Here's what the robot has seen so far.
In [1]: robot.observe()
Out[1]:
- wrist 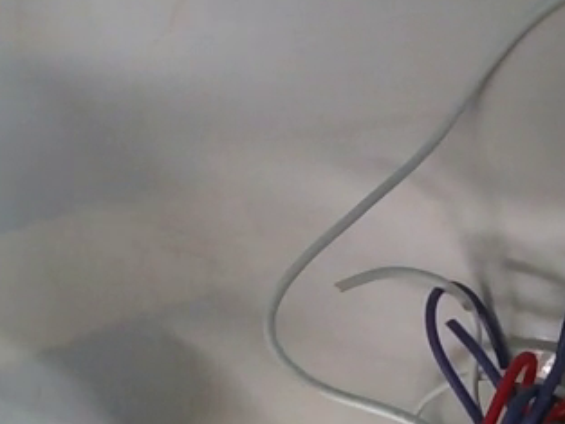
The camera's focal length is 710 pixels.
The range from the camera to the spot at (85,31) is 197mm.
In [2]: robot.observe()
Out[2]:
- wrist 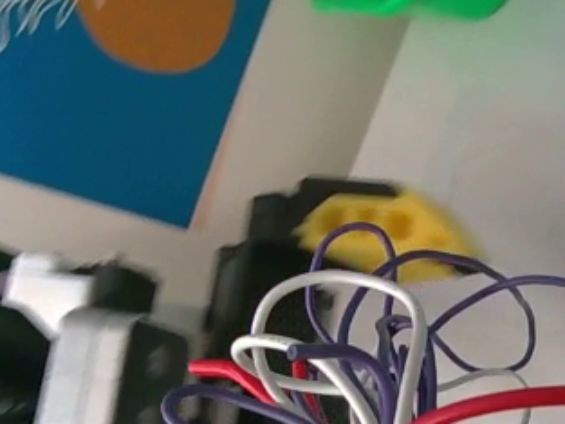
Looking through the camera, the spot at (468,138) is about 584mm away.
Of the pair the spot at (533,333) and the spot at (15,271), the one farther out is the spot at (533,333).
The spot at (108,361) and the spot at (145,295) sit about 26mm from each other.
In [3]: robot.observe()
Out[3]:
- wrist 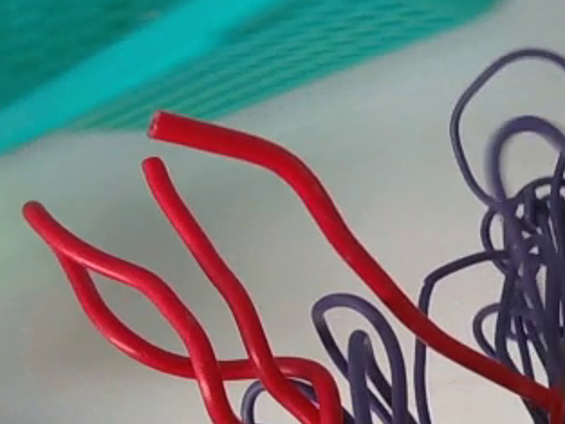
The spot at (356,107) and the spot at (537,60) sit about 81mm from each other.
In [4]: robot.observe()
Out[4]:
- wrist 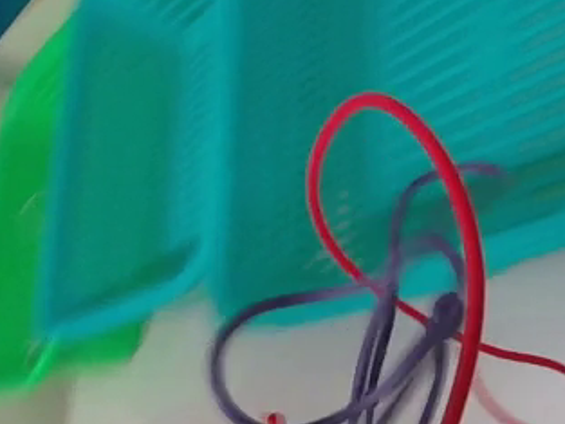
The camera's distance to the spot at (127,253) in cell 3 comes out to 405mm.
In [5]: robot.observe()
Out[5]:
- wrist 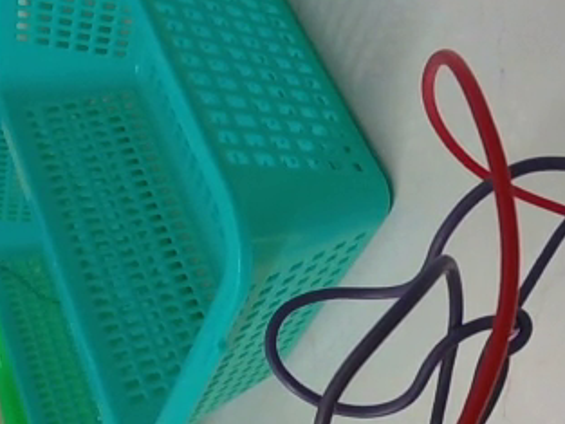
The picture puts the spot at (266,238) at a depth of 266mm.
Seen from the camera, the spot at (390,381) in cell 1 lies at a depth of 148mm.
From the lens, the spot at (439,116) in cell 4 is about 435mm away.
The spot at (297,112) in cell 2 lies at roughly 795mm from the camera.
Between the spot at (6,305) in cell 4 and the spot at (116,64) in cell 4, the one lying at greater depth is the spot at (6,305) in cell 4.
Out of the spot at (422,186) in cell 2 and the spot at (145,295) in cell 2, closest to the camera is the spot at (145,295) in cell 2.
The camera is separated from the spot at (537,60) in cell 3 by 232mm.
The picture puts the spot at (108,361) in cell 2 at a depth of 198mm.
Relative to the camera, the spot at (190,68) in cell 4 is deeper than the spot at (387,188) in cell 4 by 279mm.
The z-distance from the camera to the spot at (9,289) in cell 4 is 831mm.
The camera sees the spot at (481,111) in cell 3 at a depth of 245mm.
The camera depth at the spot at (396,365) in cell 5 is 356mm.
